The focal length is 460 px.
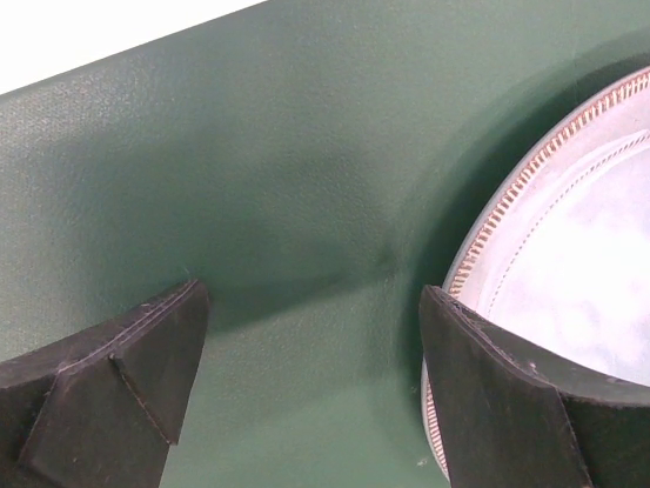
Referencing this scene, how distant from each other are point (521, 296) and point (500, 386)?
121mm

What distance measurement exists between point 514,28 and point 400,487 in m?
0.20

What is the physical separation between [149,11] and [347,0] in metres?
0.06

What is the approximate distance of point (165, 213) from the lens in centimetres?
13.8

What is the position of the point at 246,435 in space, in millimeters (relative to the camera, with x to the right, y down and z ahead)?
(-30, 74, 177)

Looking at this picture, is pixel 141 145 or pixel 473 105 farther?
pixel 473 105

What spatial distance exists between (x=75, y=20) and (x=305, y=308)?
109 millimetres

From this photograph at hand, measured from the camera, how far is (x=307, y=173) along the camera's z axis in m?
0.15

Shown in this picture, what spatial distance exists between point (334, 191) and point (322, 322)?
0.05 metres

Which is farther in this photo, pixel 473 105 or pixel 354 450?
pixel 354 450

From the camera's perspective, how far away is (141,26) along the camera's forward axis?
0.12 metres

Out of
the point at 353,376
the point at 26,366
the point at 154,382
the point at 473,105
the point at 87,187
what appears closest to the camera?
the point at 26,366

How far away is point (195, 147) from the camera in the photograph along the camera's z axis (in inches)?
5.30

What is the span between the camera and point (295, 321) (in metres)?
0.17

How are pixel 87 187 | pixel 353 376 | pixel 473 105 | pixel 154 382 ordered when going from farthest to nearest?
1. pixel 353 376
2. pixel 473 105
3. pixel 87 187
4. pixel 154 382

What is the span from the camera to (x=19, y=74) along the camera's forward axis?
0.12m

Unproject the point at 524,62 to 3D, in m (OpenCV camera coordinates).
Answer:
(0.069, -0.062, 0.156)

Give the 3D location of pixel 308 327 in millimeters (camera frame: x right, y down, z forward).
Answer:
(-6, 30, 168)

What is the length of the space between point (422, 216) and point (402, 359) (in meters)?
0.06

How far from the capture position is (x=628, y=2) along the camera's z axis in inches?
6.33

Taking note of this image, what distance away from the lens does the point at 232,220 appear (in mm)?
145

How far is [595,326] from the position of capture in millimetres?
210

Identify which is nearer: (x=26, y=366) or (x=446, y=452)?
(x=26, y=366)
